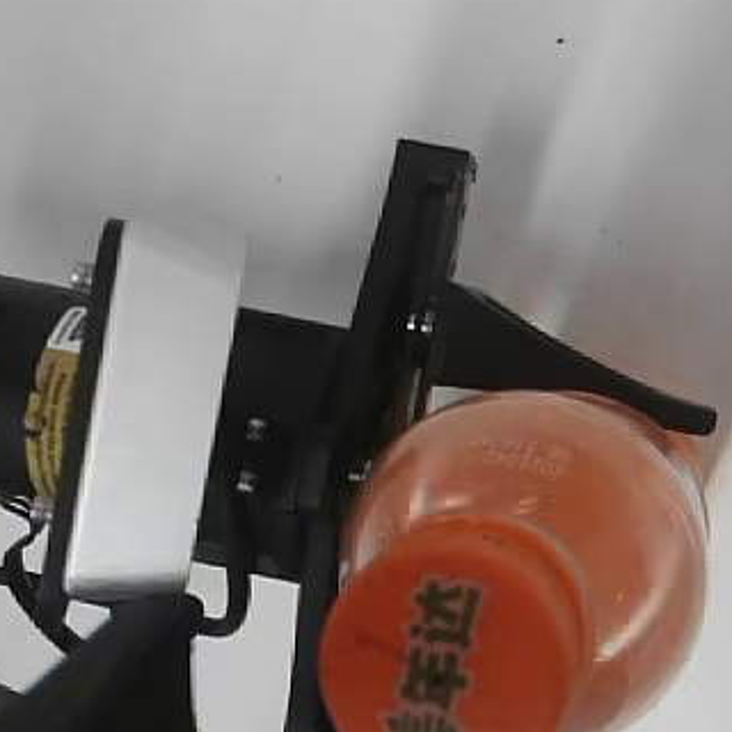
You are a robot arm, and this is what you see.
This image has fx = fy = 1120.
Question: gripper to the label located at (49, 410): go left or go right?
Answer: left

Question: Tell me the sideways offset of the bottle relative to the end effector. Give it in cm. Digits only. Positive means right.
Answer: 0.5

Question: What's the approach-axis offset to the bottle from the fingertips, in cm? Digits only.
Answer: 0.7

Question: I need the approach-axis distance from the fingertips to the label located at (49, 410). Give it in cm. Digits only.
Answer: 15.1

